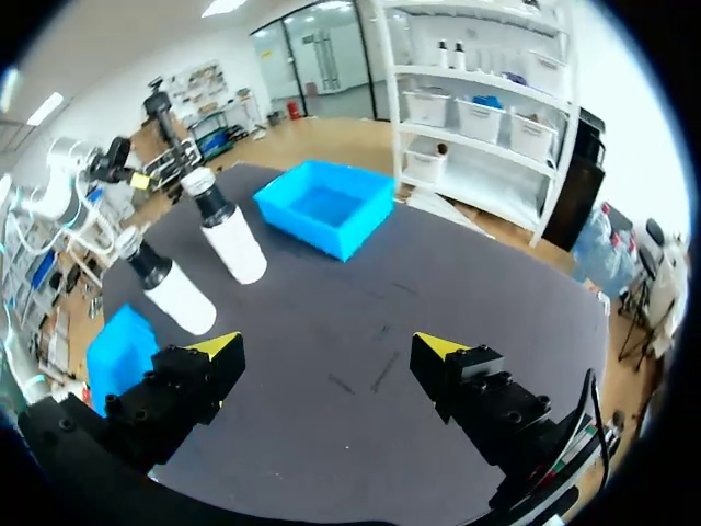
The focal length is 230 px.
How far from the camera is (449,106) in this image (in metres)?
1.165

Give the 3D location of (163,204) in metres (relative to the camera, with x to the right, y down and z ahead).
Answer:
(-2.419, -0.725, 2.512)

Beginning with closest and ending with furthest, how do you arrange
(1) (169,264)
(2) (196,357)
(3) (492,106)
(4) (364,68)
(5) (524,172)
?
1. (2) (196,357)
2. (1) (169,264)
3. (3) (492,106)
4. (5) (524,172)
5. (4) (364,68)

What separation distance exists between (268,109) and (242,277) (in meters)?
5.232

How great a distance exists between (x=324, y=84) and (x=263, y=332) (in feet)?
13.848

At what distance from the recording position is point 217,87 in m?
3.100

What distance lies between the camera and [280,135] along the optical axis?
3.301m

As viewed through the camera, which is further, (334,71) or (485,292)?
(334,71)

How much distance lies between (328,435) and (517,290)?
0.340m

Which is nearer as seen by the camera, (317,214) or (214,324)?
(214,324)

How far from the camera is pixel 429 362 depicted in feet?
0.265

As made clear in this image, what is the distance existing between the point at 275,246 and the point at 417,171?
141.1 centimetres

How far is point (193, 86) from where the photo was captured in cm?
272.1

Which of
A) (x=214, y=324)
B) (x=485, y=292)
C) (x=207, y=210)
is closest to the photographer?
(x=207, y=210)

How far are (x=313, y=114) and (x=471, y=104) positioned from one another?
12.173 ft

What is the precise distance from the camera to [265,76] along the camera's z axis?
3.633 m

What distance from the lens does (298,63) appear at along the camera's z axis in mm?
3067

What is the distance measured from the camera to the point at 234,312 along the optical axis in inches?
13.29

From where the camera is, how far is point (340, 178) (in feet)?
1.566

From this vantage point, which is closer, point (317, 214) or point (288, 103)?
point (317, 214)

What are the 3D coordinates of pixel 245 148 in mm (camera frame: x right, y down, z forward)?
(-1458, -1724, 3216)

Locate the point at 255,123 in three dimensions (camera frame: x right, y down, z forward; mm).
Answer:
(-1678, -2744, 4002)

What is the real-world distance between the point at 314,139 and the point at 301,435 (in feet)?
10.687
